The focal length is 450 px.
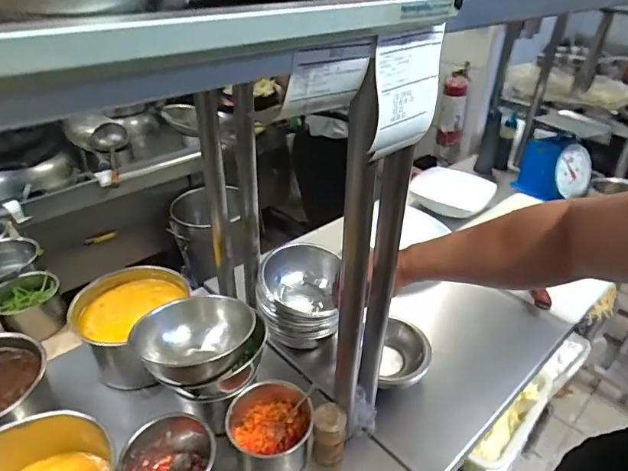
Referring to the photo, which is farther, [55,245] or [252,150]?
[55,245]

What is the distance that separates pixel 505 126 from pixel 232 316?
3.673 feet

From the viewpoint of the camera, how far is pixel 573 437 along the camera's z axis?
1.61 metres

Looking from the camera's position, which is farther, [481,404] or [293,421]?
[481,404]

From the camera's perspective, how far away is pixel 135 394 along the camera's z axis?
2.473 ft

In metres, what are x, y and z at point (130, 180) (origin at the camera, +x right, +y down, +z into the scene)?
(-0.673, -0.201, 1.633)

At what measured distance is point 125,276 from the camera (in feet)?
2.73

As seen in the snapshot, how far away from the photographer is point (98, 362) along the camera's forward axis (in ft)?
2.50

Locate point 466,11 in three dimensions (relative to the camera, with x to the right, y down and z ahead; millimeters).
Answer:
(126, -185, 367)

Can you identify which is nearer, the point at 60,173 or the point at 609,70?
the point at 609,70

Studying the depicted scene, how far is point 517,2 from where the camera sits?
0.43m

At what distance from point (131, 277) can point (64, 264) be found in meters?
1.07

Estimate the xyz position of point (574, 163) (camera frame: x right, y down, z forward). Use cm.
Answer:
(73.6, -20.4, 125.5)

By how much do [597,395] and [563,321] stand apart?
1093 mm

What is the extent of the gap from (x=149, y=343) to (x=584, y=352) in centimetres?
112.8

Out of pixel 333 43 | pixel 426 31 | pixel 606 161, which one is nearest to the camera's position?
pixel 333 43

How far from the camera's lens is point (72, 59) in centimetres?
19.2

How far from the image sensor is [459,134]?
2539 millimetres

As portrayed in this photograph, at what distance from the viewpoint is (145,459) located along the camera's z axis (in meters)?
0.62

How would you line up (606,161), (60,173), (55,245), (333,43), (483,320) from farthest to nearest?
(60,173), (55,245), (606,161), (483,320), (333,43)

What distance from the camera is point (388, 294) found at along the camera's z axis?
30.27 inches

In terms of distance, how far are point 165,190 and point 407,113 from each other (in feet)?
4.87

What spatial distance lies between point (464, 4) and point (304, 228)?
235.8cm
